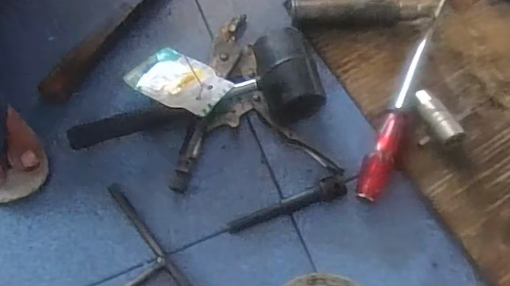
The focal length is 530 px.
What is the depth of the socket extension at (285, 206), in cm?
53.9
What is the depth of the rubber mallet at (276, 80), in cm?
57.0
